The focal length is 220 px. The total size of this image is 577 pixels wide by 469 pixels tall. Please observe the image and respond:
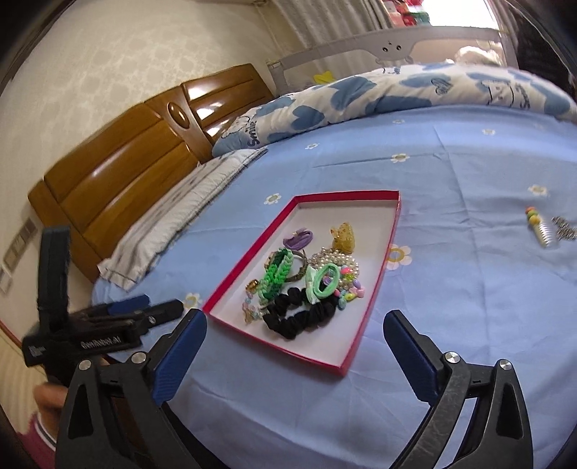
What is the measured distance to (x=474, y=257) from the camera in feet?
0.69

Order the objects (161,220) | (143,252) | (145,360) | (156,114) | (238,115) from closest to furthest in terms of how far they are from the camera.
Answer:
(145,360) < (143,252) < (161,220) < (156,114) < (238,115)

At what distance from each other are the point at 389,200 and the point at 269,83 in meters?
1.77

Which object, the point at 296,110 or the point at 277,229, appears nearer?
the point at 277,229

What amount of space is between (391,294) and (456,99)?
83.5 centimetres

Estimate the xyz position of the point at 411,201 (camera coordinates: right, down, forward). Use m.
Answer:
(0.198, -0.080, 0.330)

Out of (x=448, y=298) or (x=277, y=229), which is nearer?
(x=448, y=298)

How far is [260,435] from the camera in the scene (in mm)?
157

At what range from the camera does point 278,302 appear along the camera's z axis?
0.865 feet

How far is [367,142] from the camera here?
0.57 meters

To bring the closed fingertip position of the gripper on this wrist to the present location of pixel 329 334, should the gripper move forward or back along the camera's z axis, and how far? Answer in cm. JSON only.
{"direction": "forward", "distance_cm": 9.4}

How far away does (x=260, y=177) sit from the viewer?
67.2 centimetres

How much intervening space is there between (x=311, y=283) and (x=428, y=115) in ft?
2.52

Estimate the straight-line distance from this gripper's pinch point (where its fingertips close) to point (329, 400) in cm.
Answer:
11.5

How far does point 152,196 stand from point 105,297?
55.7cm

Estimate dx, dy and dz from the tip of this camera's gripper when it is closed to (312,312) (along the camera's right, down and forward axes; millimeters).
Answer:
(19, 31, 99)

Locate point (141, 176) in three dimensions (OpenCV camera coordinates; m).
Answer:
(-0.712, -0.340, 0.828)

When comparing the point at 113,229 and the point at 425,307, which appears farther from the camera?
the point at 113,229

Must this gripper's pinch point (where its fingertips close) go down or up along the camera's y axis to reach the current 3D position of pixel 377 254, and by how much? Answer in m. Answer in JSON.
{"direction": "up", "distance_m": 0.028}

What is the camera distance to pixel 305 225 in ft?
1.30

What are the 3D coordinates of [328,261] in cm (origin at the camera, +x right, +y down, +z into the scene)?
(4.7, 1.7, 29.4)

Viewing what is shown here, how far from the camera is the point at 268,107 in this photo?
3.107ft

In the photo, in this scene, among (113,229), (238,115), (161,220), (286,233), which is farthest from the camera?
(238,115)

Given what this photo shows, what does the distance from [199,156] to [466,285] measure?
1.25 metres

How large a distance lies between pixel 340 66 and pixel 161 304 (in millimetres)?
1744

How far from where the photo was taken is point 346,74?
120.4 cm

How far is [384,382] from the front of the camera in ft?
0.53
